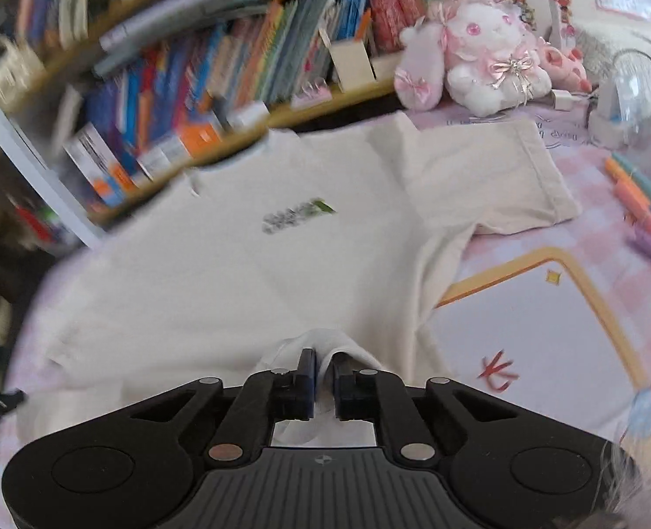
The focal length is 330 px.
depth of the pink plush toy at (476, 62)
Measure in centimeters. 29.9 cm, roughly.
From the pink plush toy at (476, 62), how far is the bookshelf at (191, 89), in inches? Estimated: 15.5 in.
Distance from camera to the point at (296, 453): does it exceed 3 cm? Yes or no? Yes.
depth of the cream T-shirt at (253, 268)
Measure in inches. Its depth is about 12.8 in.
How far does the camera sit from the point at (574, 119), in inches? The camera is 12.1 in from the point at (574, 119).
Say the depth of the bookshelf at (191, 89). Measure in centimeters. It's 41.6 cm away.
